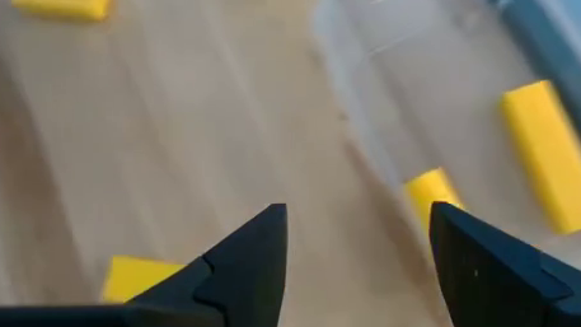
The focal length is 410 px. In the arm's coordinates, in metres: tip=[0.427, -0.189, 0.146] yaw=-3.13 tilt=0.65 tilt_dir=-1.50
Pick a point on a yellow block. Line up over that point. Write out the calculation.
Yellow block: pixel (566, 185)
Where the gripper would land: (352, 250)
Error right in the picture ~ 0.125 m
Error up in the picture ~ 0.036 m
Picture right, in the arm's axes = (cos(yaw), sin(yaw)) = (cos(-3.13), sin(-3.13)) = (-1.000, -0.012)
Picture up, in the arm's axes = (-sin(yaw), cos(yaw)) = (0.012, -1.000)
Move = error right * picture right + error up * picture up = 0.125 * (-1.000, -0.012) + 0.036 * (0.012, -1.000) = (-0.125, -0.037) m
Target = tip + move = (0.427, -0.189) + (-0.125, -0.037) = (0.302, -0.226) m
Length of the move = sqrt((-0.125)**2 + (-0.037)**2) = 0.130 m
Lined up already (within 0.02 m)? 0.130 >= 0.02, so no
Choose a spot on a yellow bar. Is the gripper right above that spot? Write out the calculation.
Yellow bar: pixel (427, 190)
Where the gripper would land: (352, 250)
Error right in the picture ~ 0.041 m
Error up in the picture ~ 0.031 m
Picture right, in the arm's axes = (cos(yaw), sin(yaw)) = (cos(-3.13), sin(-3.13)) = (-1.000, -0.012)
Picture up, in the arm's axes = (-sin(yaw), cos(yaw)) = (0.012, -1.000)
Move = error right * picture right + error up * picture up = 0.041 * (-1.000, -0.012) + 0.031 * (0.012, -1.000) = (-0.041, -0.031) m
Target = tip + move = (0.427, -0.189) + (-0.041, -0.031) = (0.386, -0.220) m
Length of the move = sqrt((-0.041)**2 + (-0.031)**2) = 0.051 m
Lined up (within 0.02 m)? 0.051 >= 0.02, so no
